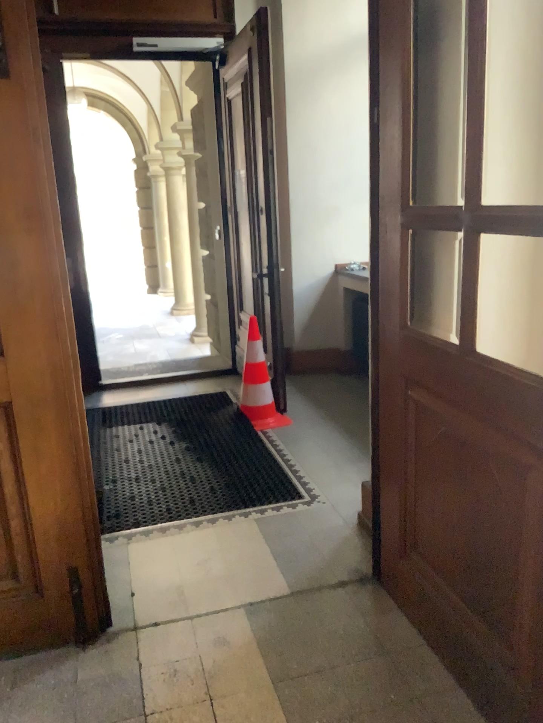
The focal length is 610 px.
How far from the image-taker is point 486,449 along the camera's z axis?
5.23 feet

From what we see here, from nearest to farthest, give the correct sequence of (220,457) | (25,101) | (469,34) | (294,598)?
(469,34), (25,101), (294,598), (220,457)

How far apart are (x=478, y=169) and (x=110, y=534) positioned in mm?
2169

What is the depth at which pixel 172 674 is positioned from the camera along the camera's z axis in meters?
1.97

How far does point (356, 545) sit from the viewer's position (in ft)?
8.66

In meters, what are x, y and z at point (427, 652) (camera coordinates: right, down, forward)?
(0.52, 0.99, 2.00)

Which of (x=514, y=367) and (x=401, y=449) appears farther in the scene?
(x=401, y=449)

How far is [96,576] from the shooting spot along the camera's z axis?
2.14 metres

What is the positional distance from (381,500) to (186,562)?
90 centimetres

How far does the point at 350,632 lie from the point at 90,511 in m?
1.00

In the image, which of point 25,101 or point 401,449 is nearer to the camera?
point 25,101

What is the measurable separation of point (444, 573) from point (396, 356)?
71 cm

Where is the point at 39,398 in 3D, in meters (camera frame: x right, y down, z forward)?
(-0.73, 0.14, 1.91)

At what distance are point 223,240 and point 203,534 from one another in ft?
8.67

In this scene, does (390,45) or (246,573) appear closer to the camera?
(390,45)

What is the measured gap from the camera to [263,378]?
422cm

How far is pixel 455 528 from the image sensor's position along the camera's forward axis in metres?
1.79

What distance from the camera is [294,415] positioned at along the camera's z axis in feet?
14.1

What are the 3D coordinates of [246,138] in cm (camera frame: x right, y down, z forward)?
(-17, -153, 430)

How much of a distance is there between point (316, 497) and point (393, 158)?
5.81 ft

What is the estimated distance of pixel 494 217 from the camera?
1420mm

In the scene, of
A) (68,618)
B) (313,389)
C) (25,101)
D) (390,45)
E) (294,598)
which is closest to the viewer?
(25,101)

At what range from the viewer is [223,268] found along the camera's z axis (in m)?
4.86
